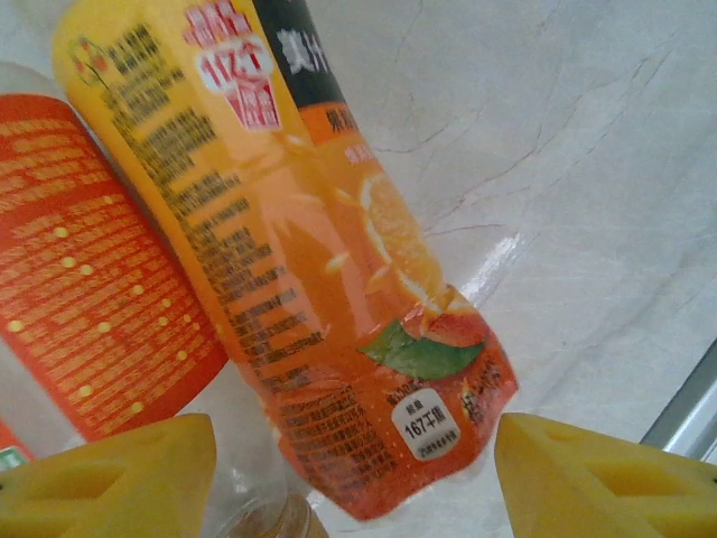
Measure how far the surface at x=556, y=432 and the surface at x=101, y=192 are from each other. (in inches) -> Going straight from the surface at x=556, y=432 to the surface at x=101, y=192 covers 4.2 inches.
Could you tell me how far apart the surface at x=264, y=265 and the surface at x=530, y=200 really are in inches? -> Measured in 3D, the distance from the surface at x=264, y=265 to the surface at x=530, y=200 is 4.4 inches.
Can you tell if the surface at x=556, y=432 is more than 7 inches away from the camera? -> No.
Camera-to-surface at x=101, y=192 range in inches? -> Looking through the camera, the surface at x=101, y=192 is about 3.8 inches away.
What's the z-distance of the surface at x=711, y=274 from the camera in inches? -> The z-distance from the camera to the surface at x=711, y=274 is 6.9 inches.
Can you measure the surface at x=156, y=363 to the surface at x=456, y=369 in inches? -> The surface at x=456, y=369 lies at a distance from the surface at x=156, y=363 of about 2.6 inches.
